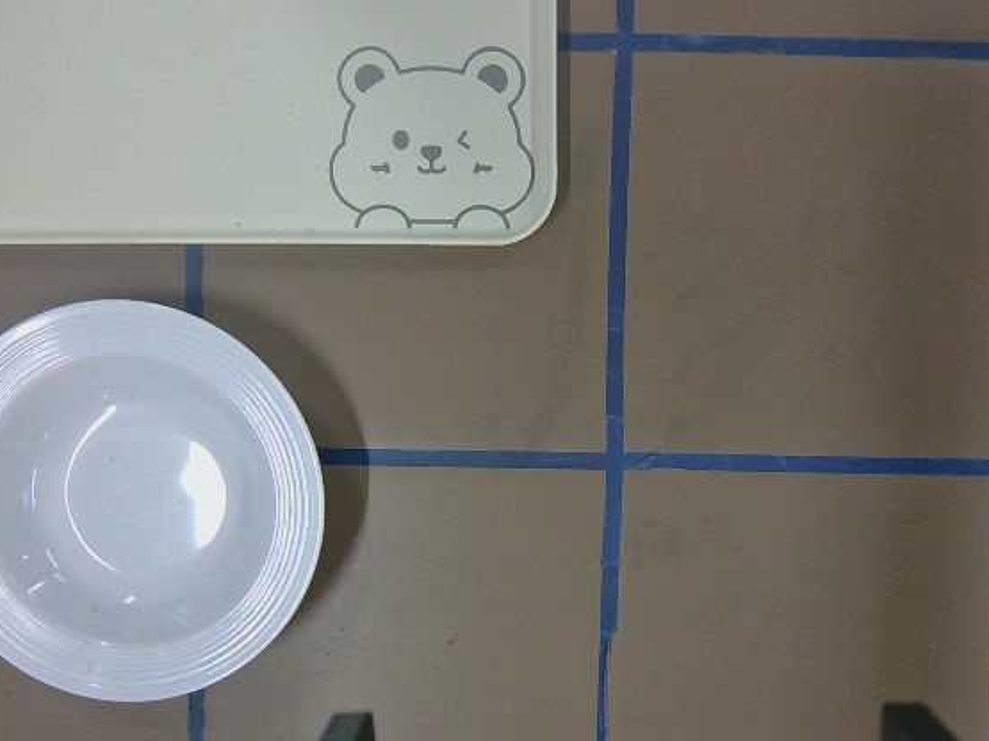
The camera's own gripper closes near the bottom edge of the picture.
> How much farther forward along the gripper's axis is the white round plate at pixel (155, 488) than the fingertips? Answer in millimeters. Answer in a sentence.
Along where the gripper points, the separation between its tips and the white round plate at pixel (155, 488) is 321 millimeters.
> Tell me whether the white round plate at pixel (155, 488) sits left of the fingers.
yes
